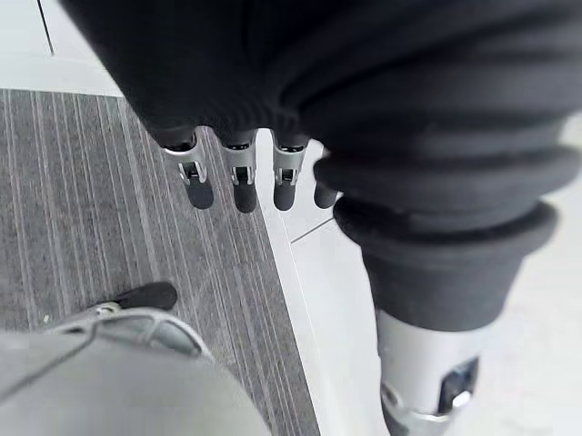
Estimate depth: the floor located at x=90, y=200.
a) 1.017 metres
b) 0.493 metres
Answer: b) 0.493 metres
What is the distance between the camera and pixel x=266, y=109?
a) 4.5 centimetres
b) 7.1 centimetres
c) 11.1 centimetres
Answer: b) 7.1 centimetres
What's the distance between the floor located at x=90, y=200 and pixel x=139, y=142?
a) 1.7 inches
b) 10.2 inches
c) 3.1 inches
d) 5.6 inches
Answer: d) 5.6 inches
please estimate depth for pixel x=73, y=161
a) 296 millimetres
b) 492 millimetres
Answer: b) 492 millimetres
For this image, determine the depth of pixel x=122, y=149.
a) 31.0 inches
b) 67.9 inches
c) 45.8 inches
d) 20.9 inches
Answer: d) 20.9 inches
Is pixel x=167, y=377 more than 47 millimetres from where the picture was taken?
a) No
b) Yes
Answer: b) Yes
